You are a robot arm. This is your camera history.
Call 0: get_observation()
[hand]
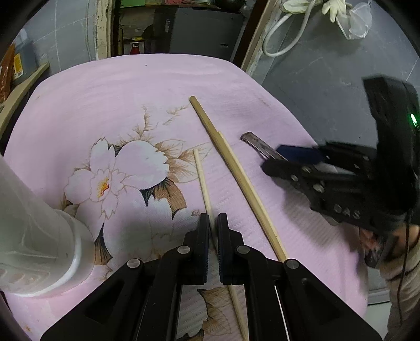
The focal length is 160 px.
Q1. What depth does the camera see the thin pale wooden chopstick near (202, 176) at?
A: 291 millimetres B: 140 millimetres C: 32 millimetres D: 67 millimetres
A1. B

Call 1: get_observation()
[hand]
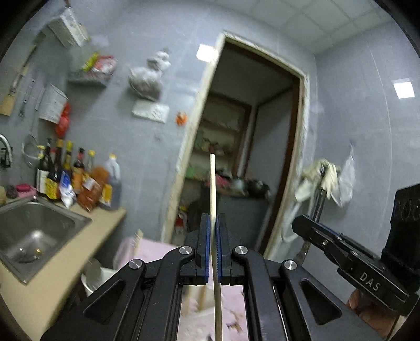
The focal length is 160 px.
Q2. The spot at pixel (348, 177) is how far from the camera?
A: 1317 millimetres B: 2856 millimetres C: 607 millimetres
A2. C

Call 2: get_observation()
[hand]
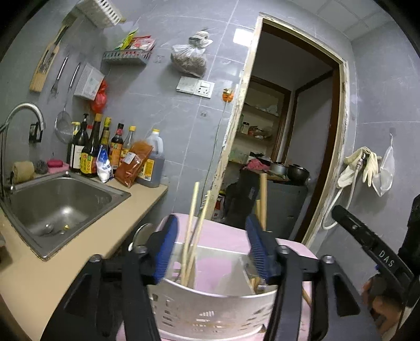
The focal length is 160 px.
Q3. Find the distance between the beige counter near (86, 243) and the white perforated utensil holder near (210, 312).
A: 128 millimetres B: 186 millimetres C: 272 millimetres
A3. C

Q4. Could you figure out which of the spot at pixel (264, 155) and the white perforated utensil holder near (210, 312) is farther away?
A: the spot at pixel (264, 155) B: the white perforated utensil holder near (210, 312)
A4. A

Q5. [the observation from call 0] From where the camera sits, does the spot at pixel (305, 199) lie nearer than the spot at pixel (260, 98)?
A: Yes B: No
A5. A

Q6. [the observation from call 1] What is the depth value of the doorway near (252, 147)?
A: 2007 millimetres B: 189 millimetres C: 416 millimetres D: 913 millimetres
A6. A

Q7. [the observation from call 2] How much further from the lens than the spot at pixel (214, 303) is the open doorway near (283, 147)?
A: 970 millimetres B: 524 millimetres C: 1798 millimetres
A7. C

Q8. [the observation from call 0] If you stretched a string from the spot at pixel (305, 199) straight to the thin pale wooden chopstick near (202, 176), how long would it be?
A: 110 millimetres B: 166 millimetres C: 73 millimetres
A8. A

